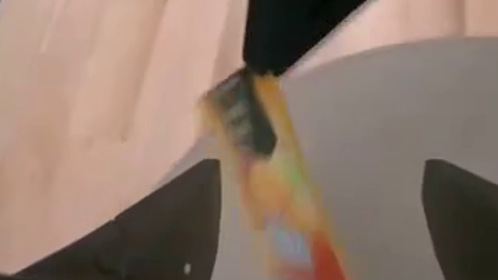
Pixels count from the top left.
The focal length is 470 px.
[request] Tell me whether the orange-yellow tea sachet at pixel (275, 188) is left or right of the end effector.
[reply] left
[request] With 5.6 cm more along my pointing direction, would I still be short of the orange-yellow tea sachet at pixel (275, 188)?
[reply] nope
